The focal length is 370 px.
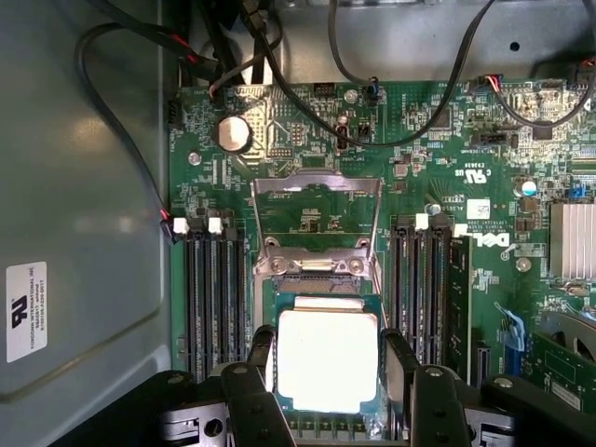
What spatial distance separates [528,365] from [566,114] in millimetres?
143

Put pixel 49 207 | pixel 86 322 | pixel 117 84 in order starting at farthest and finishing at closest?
pixel 117 84 → pixel 86 322 → pixel 49 207

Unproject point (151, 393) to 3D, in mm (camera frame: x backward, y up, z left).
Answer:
(-94, -43, 38)

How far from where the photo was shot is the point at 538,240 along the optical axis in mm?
211

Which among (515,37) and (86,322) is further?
(515,37)

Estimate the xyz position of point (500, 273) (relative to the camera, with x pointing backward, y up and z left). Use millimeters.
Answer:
(-214, -27, -119)

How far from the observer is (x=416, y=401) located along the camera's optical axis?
0.287ft

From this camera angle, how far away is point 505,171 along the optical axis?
8.31 inches

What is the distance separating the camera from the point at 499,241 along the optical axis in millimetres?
213

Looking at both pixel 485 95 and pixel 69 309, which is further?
pixel 485 95

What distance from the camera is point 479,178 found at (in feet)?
0.696

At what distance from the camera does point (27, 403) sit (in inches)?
4.68

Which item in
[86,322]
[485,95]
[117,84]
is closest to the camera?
[86,322]

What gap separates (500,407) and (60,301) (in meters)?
0.148

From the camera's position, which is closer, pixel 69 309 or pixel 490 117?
pixel 69 309

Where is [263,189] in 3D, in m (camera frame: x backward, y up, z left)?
(-0.172, 0.018, 0.016)

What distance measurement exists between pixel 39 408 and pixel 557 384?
218 millimetres

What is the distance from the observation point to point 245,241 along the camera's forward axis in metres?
0.222

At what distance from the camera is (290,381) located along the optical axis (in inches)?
5.68

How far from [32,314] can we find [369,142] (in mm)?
180

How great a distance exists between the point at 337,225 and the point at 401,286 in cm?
5.2

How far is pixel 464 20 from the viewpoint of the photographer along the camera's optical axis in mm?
223

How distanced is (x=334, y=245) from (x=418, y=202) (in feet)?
0.181
